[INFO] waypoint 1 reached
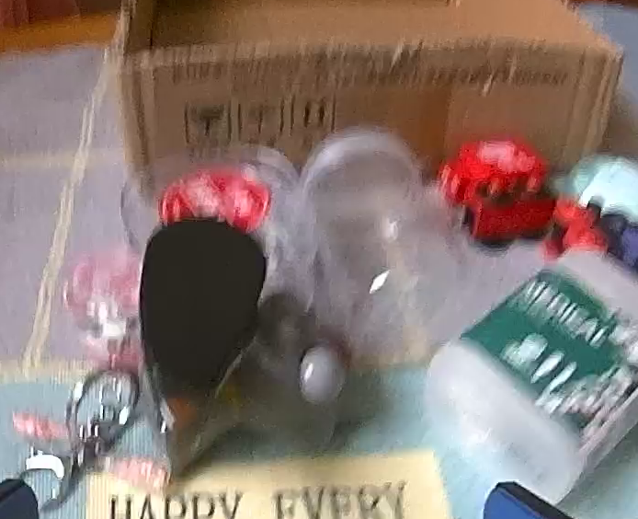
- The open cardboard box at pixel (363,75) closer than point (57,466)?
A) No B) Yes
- A) No
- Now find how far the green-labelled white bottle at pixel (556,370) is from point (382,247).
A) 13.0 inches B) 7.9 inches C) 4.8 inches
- C) 4.8 inches
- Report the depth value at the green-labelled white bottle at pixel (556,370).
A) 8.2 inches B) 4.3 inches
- A) 8.2 inches
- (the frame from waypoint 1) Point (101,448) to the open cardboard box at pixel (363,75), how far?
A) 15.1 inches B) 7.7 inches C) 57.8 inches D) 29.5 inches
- B) 7.7 inches
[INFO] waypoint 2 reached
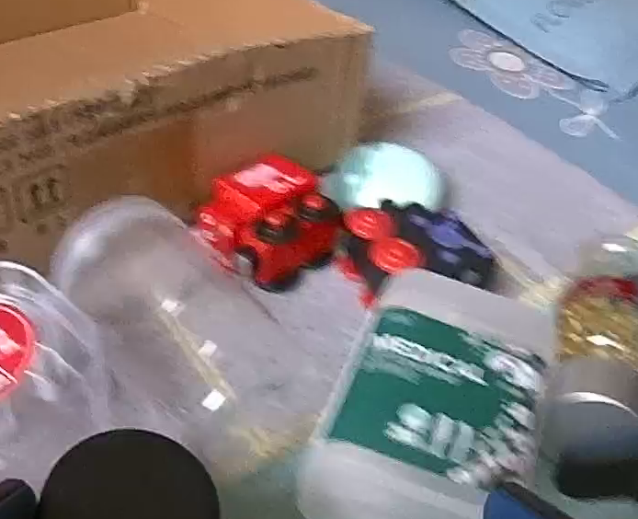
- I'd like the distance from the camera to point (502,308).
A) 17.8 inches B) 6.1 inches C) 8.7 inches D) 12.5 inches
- C) 8.7 inches
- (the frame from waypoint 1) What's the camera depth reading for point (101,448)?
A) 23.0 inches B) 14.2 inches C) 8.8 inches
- C) 8.8 inches
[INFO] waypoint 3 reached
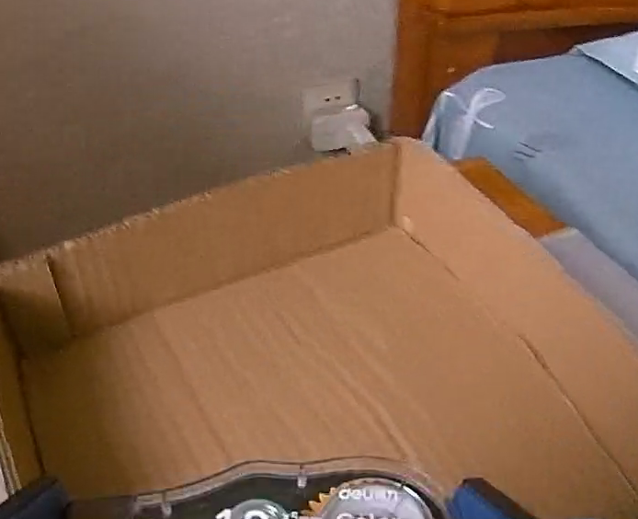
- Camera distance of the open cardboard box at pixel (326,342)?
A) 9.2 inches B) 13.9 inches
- B) 13.9 inches
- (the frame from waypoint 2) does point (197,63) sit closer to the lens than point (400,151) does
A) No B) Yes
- B) Yes
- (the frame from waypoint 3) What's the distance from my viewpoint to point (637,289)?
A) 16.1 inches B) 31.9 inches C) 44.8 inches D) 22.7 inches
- A) 16.1 inches
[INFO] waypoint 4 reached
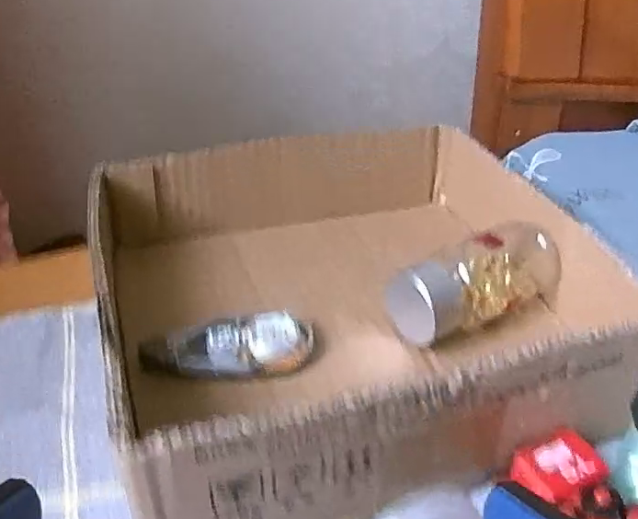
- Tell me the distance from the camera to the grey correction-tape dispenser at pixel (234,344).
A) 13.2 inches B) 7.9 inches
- A) 13.2 inches
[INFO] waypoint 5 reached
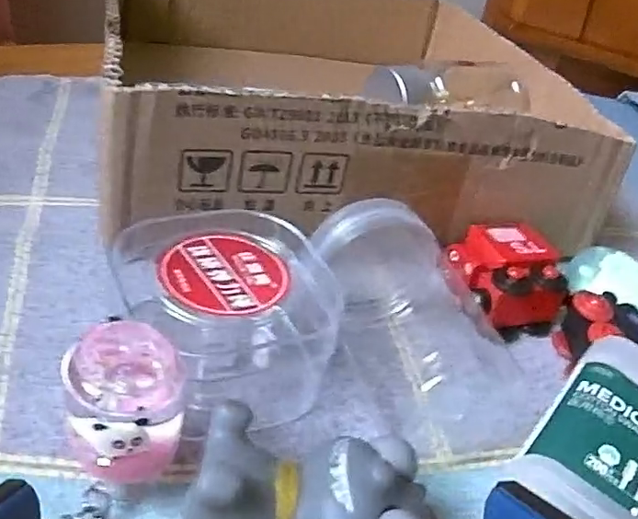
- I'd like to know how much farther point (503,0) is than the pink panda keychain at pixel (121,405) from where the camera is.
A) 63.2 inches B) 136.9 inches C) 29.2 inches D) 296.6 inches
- C) 29.2 inches
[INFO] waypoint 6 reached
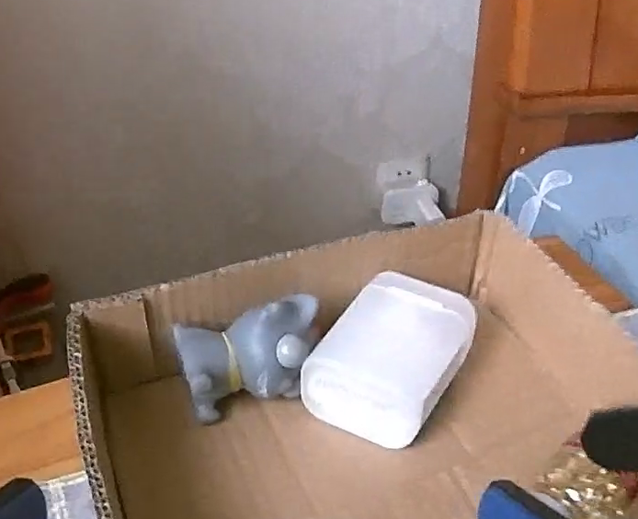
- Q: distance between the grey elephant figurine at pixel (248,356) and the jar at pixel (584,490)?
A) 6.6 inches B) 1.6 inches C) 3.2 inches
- A) 6.6 inches
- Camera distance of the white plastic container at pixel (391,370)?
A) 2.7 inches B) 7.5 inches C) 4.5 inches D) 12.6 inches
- D) 12.6 inches
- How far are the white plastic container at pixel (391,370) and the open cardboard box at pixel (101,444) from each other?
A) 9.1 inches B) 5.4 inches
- B) 5.4 inches
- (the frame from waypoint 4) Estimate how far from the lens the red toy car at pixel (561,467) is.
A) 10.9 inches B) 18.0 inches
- A) 10.9 inches
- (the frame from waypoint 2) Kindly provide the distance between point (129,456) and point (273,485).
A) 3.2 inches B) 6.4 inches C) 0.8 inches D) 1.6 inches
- A) 3.2 inches
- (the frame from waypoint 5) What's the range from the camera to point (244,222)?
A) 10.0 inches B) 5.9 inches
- A) 10.0 inches
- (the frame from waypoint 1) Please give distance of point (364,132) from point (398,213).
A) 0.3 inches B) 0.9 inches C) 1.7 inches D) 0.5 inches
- C) 1.7 inches
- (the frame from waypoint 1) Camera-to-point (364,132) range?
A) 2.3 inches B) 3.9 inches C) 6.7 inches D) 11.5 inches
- D) 11.5 inches
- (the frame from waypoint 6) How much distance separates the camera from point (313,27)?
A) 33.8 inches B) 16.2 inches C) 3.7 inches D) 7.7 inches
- A) 33.8 inches
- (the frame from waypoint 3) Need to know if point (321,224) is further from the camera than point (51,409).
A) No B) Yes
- B) Yes
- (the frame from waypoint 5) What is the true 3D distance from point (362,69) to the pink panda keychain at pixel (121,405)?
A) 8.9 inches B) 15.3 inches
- B) 15.3 inches
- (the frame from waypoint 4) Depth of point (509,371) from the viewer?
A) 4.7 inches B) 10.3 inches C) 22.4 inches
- B) 10.3 inches
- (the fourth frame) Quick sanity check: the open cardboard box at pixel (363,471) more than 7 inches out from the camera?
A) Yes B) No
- A) Yes
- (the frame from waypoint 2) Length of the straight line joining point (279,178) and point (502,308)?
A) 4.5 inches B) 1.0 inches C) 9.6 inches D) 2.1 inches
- A) 4.5 inches
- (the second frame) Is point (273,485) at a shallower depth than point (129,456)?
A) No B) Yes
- A) No
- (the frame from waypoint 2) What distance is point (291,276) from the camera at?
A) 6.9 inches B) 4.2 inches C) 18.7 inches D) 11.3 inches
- D) 11.3 inches
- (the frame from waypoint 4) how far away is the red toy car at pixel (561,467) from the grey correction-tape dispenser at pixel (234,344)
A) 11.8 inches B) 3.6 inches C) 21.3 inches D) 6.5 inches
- D) 6.5 inches
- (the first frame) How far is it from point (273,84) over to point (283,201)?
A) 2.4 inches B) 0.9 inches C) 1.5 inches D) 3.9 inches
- A) 2.4 inches
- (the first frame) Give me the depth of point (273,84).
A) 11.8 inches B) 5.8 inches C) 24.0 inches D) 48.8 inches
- A) 11.8 inches
